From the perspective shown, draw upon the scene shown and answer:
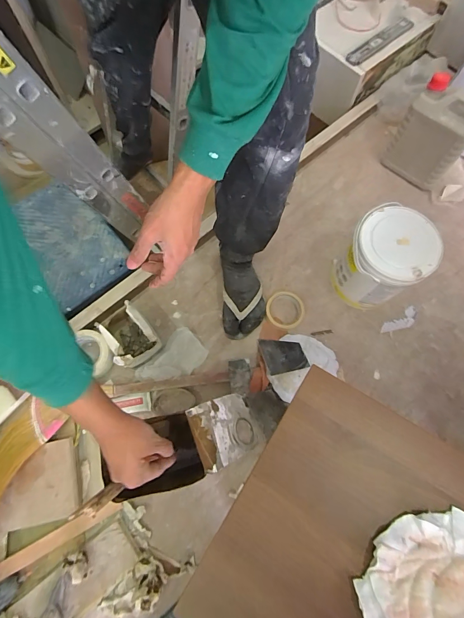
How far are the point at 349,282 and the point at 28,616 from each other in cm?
89.6

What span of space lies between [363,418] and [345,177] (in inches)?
30.97

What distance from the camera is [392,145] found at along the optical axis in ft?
2.99

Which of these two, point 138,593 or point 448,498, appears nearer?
point 448,498

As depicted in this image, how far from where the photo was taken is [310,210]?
908mm

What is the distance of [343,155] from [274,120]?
66.0 cm

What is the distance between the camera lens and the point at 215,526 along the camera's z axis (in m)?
0.65

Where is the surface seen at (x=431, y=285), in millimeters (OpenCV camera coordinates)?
(525, -61, 846)

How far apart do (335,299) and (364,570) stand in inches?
23.49

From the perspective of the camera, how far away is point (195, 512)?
0.67 metres

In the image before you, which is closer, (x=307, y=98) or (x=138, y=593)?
(x=307, y=98)

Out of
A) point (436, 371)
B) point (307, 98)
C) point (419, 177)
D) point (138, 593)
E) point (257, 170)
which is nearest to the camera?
point (307, 98)

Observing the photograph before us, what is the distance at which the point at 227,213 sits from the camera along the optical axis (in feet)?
2.11

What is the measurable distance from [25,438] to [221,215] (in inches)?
23.84

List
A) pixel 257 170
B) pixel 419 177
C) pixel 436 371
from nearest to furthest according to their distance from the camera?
pixel 257 170 < pixel 436 371 < pixel 419 177

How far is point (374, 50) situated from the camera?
2.926 ft

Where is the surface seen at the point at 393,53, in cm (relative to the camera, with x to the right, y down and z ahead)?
(45.1, -71.5, 90.1)

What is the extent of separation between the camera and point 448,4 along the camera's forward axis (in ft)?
2.93

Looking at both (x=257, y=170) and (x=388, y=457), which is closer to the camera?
(x=388, y=457)

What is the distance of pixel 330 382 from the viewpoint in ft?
1.29

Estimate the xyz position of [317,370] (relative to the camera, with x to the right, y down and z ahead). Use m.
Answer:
(0.106, 0.077, 0.399)

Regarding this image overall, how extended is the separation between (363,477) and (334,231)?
67.0 cm

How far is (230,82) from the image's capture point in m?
0.34
